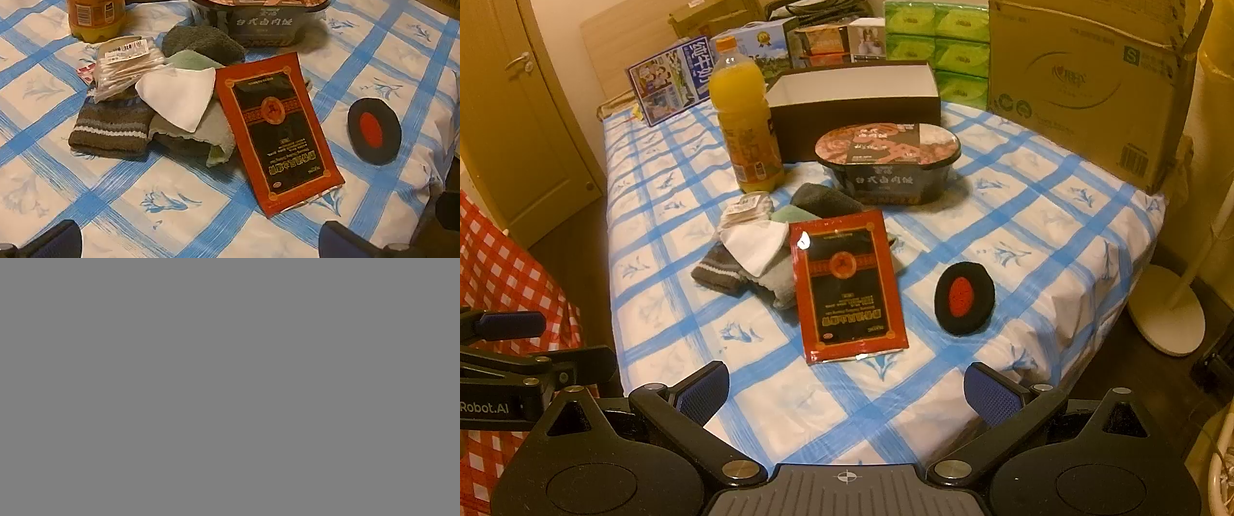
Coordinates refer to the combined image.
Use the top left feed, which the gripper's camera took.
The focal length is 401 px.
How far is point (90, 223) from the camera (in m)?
0.373
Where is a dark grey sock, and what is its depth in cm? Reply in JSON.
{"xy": [203, 44], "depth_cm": 46.8}
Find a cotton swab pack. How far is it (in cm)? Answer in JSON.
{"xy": [128, 68], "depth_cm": 43.4}
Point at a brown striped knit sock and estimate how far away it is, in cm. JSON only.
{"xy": [112, 133], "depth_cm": 42.7}
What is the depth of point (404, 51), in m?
0.598
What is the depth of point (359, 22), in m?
0.641
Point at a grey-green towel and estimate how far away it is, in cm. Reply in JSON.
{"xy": [206, 137], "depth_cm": 38.6}
